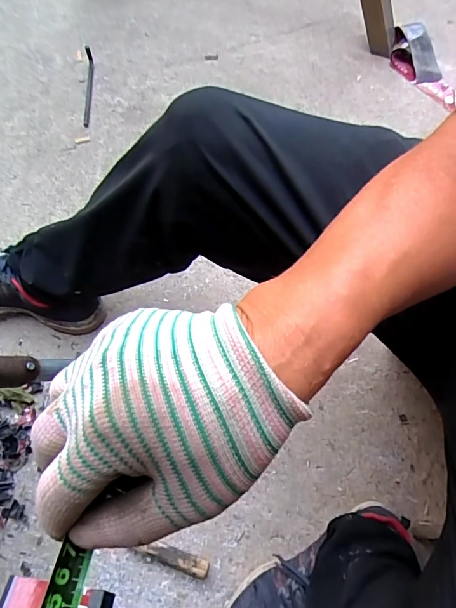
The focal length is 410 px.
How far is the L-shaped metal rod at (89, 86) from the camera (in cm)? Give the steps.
Opposite edges: (88, 46), (87, 128)
True size ≈ 19.2 cm
Size in the image = √((88 − 87)² + (128 − 46)²) = 82 px
Depth = focal length × true size ÷ size in the image = 410 × 19.2 ÷ 82 = 96.0 cm
